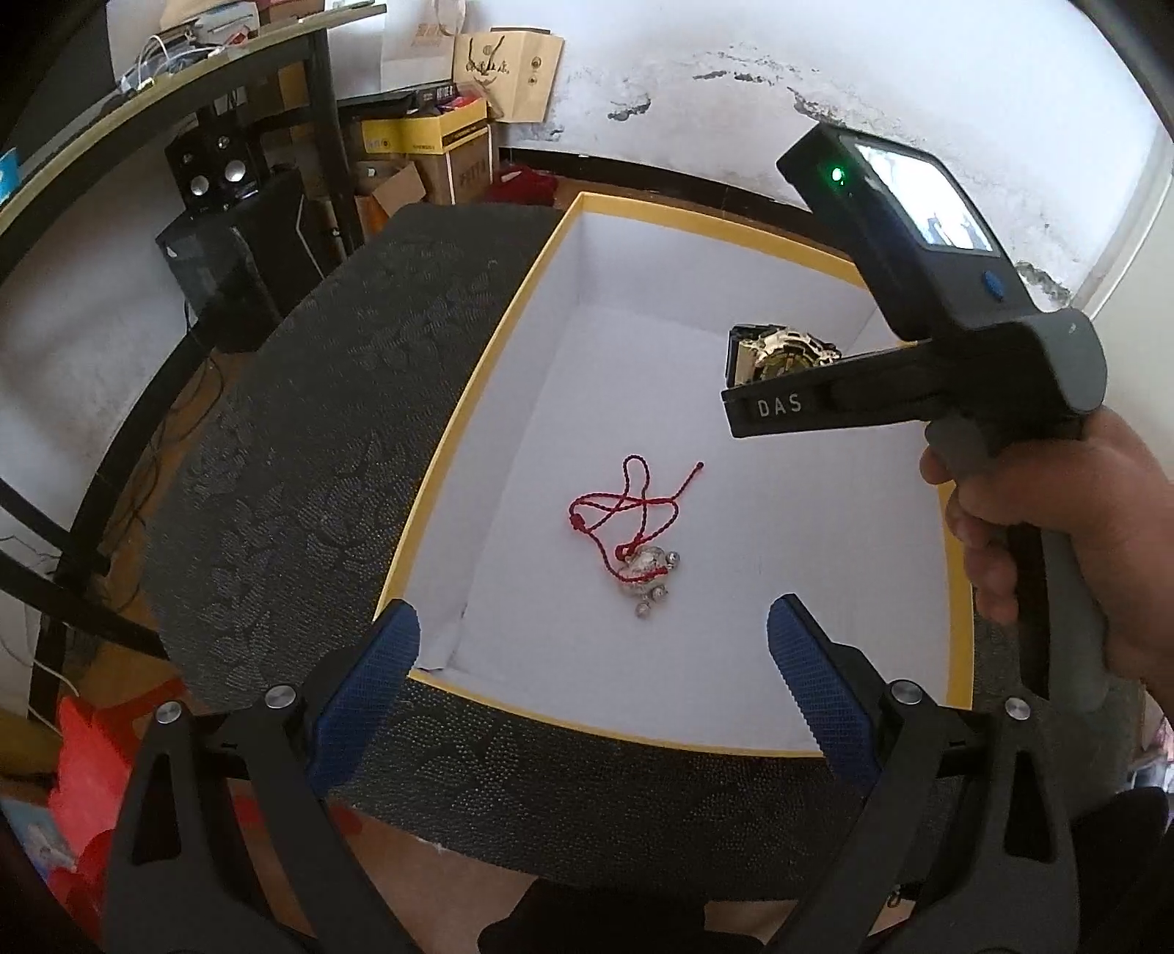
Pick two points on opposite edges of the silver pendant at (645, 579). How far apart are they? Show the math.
Actual size ≈ 2.8 cm
Opposite edges: (621, 570), (666, 588)
Size in pixels = √((666 - 621)² + (588 - 570)²) = 48 px
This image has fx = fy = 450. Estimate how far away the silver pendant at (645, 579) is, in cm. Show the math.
Depth = focal length · actual size / size in pixels = 450 · 2.8 / 48 = 26.2 cm
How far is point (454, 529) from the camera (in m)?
0.194
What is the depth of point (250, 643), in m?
0.209
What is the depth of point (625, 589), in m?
0.248
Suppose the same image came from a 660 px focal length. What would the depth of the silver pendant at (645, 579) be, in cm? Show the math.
Depth = focal length · actual size / size in pixels = 660 · 2.8 / 48 = 38.5 cm
